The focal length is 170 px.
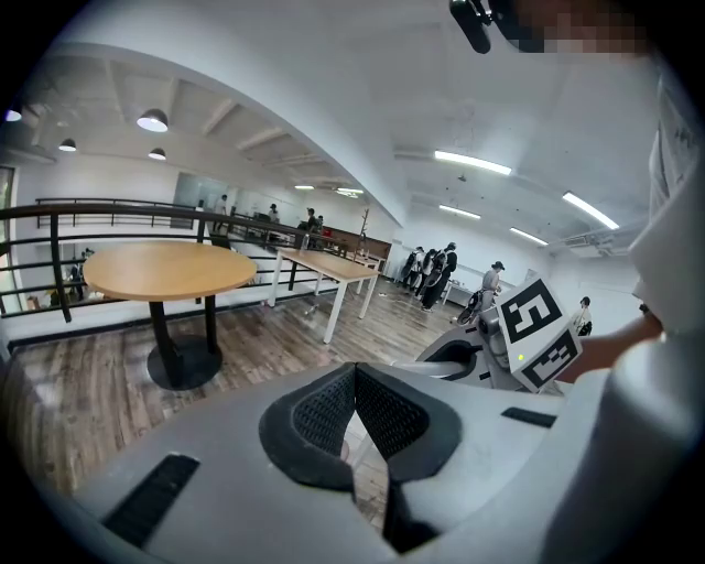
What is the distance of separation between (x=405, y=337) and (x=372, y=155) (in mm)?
3417

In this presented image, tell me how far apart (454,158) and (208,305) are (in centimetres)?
352.7

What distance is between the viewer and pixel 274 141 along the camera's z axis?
3873 mm

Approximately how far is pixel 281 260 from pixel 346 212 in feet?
14.396

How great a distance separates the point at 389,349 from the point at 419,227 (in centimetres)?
497.9

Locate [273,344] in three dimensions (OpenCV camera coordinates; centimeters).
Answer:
(-72.9, 57.5, 138.2)

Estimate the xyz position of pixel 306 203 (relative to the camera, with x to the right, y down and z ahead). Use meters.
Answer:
(-1.789, -2.974, 5.883)

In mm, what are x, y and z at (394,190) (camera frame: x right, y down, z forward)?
(1143, -2549, 4246)

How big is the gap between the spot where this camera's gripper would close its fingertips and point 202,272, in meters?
0.889

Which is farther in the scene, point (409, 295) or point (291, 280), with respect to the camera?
point (409, 295)

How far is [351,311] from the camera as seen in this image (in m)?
2.641

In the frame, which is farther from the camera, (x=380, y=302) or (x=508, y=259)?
(x=508, y=259)

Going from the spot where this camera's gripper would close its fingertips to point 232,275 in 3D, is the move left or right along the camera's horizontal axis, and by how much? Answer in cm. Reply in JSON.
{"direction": "left", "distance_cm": 60.0}

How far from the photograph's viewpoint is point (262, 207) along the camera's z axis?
5995 mm

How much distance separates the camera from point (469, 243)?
4996 mm

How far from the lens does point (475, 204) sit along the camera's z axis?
13.874 feet

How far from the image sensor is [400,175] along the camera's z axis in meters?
4.239

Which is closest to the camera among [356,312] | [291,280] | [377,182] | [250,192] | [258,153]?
[291,280]

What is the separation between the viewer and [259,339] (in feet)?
4.464

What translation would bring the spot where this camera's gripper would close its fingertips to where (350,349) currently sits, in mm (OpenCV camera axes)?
(-40, 669, 1570)

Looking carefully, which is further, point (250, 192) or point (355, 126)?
point (250, 192)

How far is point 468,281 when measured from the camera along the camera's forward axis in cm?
504.9

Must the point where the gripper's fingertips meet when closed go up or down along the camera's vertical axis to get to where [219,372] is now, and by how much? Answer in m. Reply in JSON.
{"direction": "down", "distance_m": 0.581}

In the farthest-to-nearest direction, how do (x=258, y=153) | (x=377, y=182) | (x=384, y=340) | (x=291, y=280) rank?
(x=258, y=153) → (x=377, y=182) → (x=291, y=280) → (x=384, y=340)

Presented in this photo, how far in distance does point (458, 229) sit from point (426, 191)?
1758 mm

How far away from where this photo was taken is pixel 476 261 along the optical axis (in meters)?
4.946

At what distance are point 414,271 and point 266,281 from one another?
4233 mm
